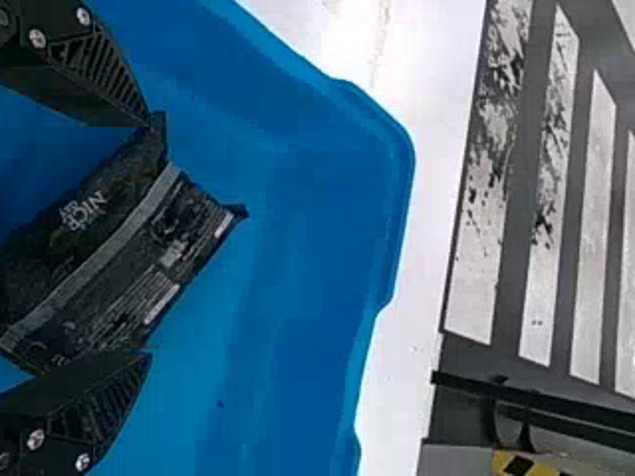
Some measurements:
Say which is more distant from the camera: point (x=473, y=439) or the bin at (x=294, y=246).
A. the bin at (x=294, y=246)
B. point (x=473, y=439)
B.
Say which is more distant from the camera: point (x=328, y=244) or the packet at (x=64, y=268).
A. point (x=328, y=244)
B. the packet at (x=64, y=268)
A.
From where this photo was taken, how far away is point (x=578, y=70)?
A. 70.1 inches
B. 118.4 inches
B.
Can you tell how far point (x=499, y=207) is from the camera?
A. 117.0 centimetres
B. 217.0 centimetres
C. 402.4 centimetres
B.
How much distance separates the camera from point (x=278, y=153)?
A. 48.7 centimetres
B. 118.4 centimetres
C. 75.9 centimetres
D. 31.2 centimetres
D.
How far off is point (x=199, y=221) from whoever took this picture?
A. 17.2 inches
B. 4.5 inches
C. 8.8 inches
C.
